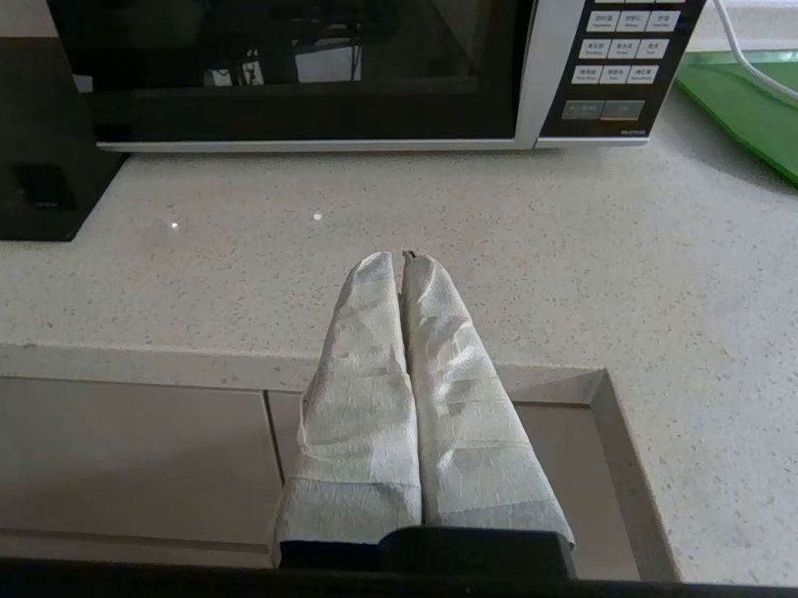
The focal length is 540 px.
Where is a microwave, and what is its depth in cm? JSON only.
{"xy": [211, 75], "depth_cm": 43.3}
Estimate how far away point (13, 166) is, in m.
0.493
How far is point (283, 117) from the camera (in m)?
0.459
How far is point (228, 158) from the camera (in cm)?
49.8
